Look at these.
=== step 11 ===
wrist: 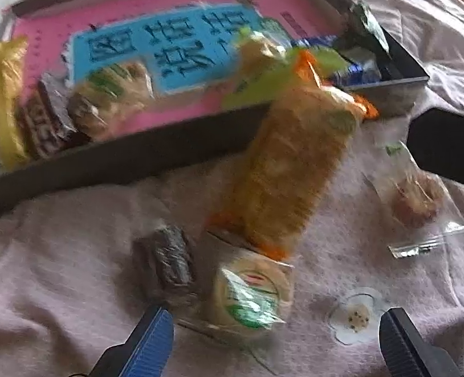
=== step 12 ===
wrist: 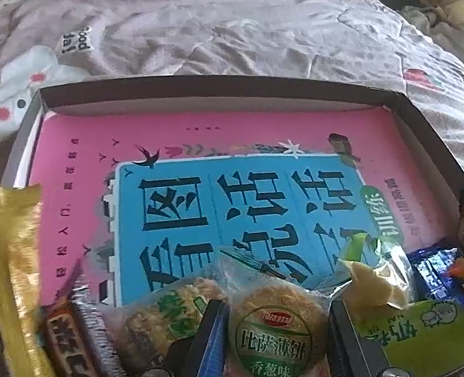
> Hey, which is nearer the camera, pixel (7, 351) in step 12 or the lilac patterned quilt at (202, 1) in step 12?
pixel (7, 351) in step 12
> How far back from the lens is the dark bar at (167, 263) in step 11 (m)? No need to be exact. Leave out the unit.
0.15
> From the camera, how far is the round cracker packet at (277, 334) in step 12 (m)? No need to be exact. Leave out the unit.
0.10
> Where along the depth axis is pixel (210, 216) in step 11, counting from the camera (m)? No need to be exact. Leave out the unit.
0.17
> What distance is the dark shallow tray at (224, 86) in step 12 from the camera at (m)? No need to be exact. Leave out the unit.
0.26
